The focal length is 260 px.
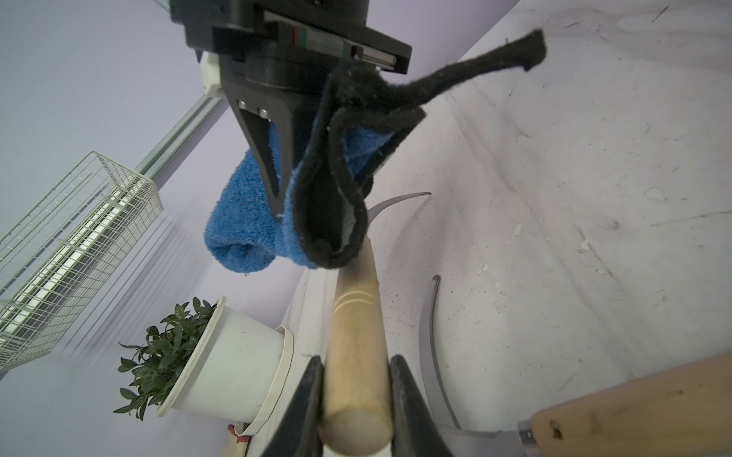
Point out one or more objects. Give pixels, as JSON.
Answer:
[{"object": "curved grey blade", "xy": [399, 200]}]

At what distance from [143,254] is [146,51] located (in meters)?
0.44

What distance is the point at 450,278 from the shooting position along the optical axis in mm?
231

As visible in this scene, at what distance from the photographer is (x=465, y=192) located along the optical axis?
273 mm

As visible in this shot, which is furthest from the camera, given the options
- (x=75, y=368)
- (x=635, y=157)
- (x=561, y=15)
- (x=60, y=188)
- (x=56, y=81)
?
(x=56, y=81)

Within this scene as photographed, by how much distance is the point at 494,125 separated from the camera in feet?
0.95

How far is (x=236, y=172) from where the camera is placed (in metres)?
0.17

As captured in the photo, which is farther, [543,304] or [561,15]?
[561,15]

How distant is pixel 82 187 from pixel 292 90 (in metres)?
0.61

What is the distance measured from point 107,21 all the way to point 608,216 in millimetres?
902

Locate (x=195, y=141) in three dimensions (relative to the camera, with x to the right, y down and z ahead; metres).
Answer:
(-0.388, -0.184, 0.606)

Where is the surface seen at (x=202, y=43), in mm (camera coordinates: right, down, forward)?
(-60, -65, 98)

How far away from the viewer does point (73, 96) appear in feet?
1.63

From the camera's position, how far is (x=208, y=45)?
0.312ft

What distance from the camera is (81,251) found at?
0.43 m

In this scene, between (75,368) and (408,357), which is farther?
(75,368)

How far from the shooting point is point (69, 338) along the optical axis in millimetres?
431

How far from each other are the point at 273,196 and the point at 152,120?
1.972ft
